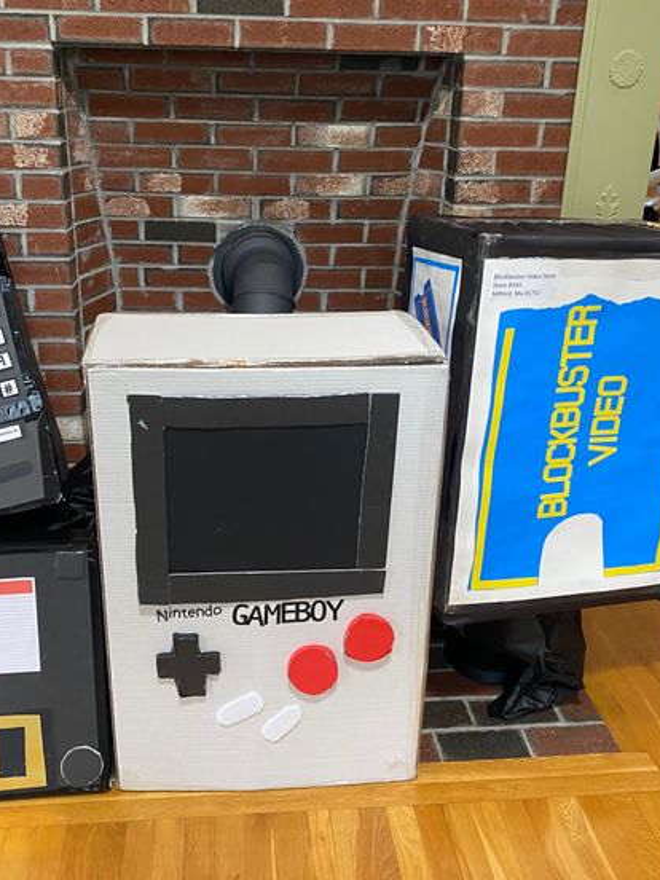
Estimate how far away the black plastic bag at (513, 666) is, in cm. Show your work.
Endpoints: (443, 653), (585, 653)
Actual size ≈ 28.8 cm
Size in pixels = 585 - 443 = 142 px
Focal length ≈ 900 px
Distance = focal length * actual size / size in pixels = 900 * 28.8 / 142 = 182.5 cm
